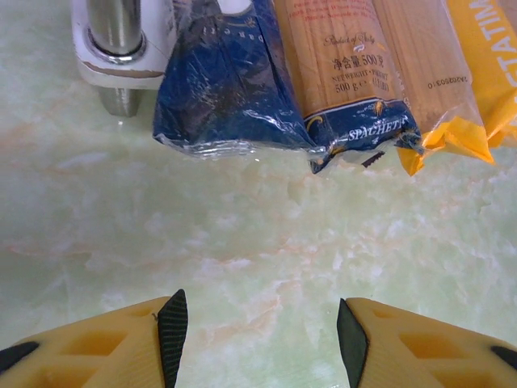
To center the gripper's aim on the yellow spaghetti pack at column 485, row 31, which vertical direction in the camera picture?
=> Up.
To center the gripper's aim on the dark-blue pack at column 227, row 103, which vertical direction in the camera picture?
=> Up.
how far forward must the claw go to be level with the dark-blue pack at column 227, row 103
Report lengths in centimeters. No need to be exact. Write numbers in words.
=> Eight centimetres.
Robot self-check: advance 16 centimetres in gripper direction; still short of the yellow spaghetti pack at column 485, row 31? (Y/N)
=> Y.
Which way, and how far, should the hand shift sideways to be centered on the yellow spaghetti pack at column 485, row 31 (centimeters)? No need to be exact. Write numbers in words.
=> Right seventeen centimetres.
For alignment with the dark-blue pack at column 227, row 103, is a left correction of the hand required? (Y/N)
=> Y.
